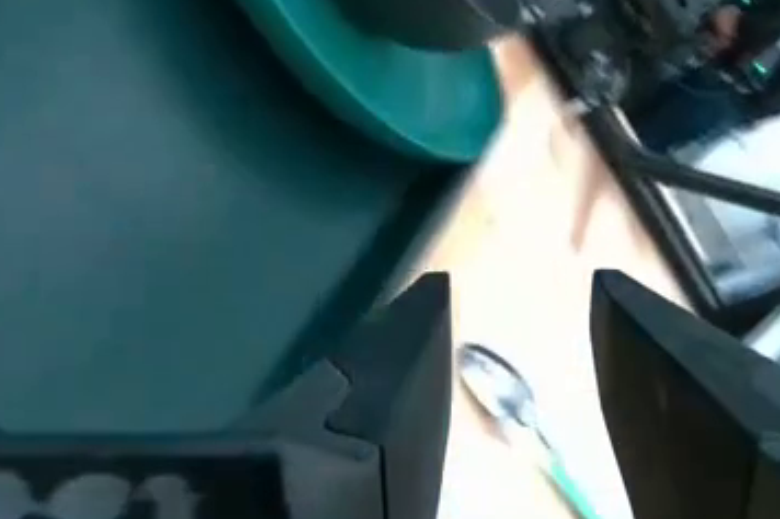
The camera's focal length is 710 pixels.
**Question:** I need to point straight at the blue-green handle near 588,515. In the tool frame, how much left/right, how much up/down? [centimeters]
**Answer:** Shift 6.0 centimeters to the right and 26.9 centimeters down.

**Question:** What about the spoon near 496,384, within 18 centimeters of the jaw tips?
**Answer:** no

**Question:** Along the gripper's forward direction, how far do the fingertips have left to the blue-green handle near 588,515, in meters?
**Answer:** I'd say 0.225 meters.

